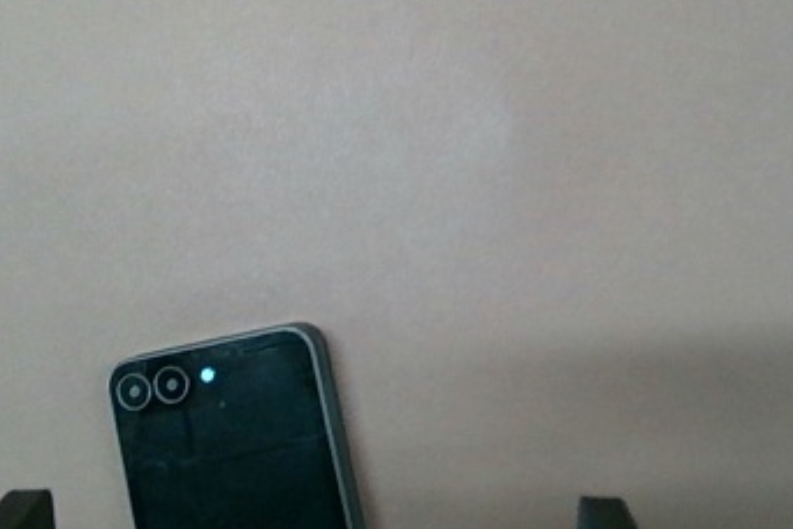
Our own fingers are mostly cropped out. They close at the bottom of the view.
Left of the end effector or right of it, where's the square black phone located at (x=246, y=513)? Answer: Left.
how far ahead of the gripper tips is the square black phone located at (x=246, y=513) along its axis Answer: Approximately 12.4 cm.
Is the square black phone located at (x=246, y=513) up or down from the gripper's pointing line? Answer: Down.
